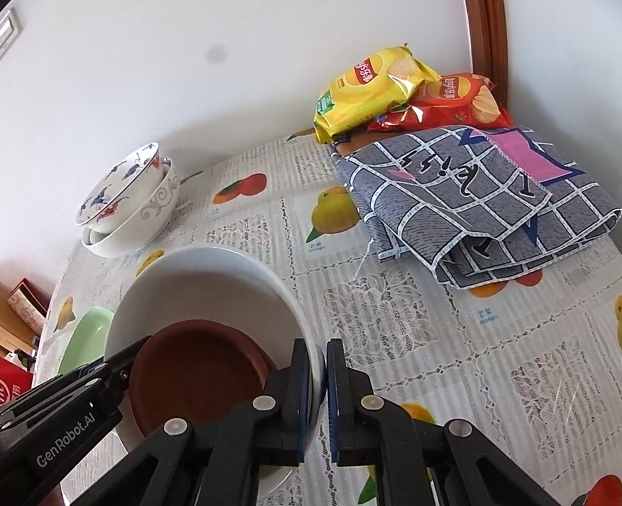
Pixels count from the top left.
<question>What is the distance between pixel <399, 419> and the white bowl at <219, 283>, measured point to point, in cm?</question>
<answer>About 10.5 cm</answer>
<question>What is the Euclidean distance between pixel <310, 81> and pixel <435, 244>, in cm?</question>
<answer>About 39.0 cm</answer>
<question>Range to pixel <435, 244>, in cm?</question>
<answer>About 17.3 cm</answer>
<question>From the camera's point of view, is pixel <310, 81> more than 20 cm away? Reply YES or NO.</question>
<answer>YES</answer>
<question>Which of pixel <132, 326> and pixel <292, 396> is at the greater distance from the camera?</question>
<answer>Pixel <132, 326></answer>
